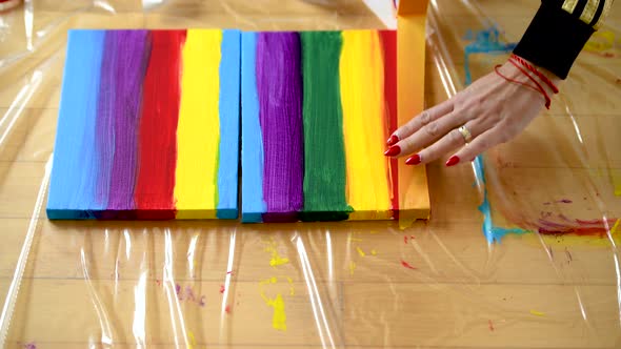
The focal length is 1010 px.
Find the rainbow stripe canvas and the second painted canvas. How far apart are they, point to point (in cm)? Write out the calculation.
Rainbow stripe canvas: pixel (148, 126), depth ~ 118.3 cm
Second painted canvas: pixel (318, 125), depth ~ 118.7 cm
Offset across the image ~ 19.9 cm
Depth offset = 118.7 - 118.3 = 0.4 cm
Distance = sqrt(offset across the image**2 + depth offset**2) = sqrt(19.9**2 + 0.4**2) = 19.9 cm
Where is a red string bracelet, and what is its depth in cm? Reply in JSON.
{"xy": [525, 84], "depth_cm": 113.7}
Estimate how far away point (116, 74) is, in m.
1.220
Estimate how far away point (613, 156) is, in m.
1.208
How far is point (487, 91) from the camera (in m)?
1.141
